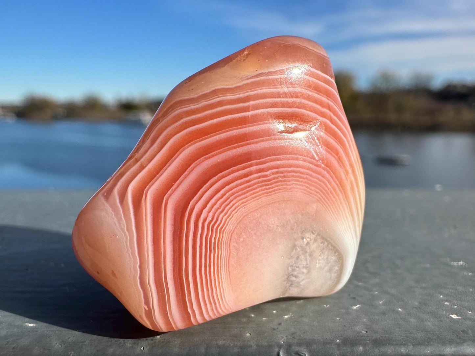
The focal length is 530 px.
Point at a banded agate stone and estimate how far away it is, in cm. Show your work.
Pixel: (231, 193)
Endpoints: (122, 302), (336, 88)
Size in the image = √((336 − 122)² + (302 − 88)²) = 303 px
Actual size ≈ 4.9 cm
Depth = focal length × actual size ÷ size in the image = 530 × 4.9 ÷ 303 = 8.6 cm
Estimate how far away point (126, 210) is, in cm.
8.3
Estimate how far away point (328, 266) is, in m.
0.093
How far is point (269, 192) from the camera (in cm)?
8.6
